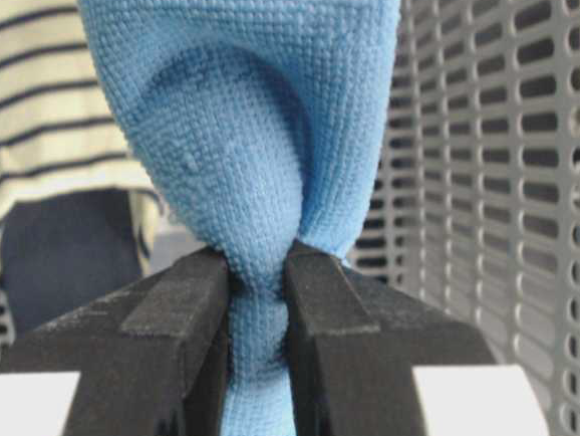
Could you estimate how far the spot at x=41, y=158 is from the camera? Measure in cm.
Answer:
It's roughly 32.2 centimetres from the lens.
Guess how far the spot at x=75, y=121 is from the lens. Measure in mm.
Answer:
I'd say 325 millimetres.
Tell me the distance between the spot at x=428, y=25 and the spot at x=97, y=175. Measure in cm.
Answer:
About 22.8 centimetres apart.
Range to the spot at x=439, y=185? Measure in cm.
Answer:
About 42.2 centimetres.
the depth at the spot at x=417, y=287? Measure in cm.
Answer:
The camera is 46.3 centimetres from the spot at x=417, y=287.
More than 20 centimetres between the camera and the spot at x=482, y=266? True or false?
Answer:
true
